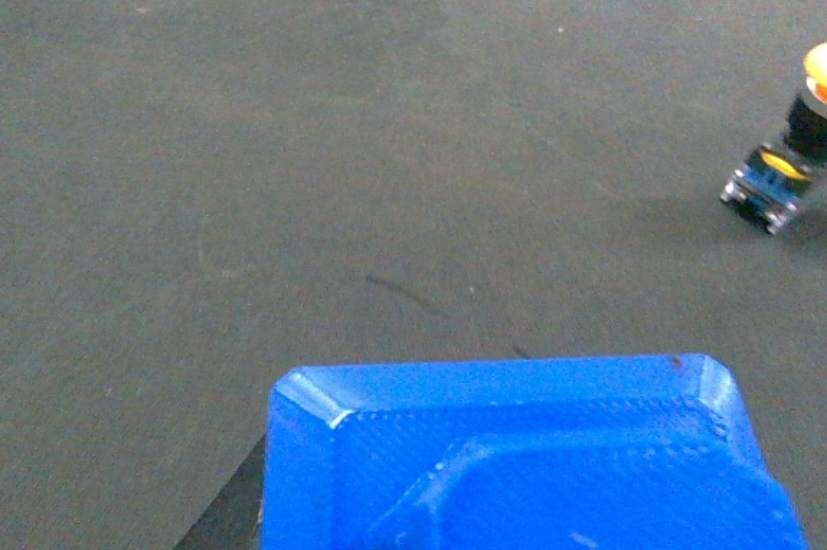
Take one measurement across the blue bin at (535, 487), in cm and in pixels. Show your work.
Real size ≈ 5.6 cm
Edge pixels: (265, 487), (780, 487)
Size in the image = 780 - 265 = 515 px
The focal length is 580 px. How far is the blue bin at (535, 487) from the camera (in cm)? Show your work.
Distance from the camera = focal length × real size / size in the image = 580 × 5.6 / 515 = 6.3 cm
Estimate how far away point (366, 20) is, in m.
0.419
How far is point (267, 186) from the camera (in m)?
0.304
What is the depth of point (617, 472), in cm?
6.1
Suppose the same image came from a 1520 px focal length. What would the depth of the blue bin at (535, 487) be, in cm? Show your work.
Distance from the camera = focal length × real size / size in the image = 1520 × 5.6 / 515 = 16.5 cm
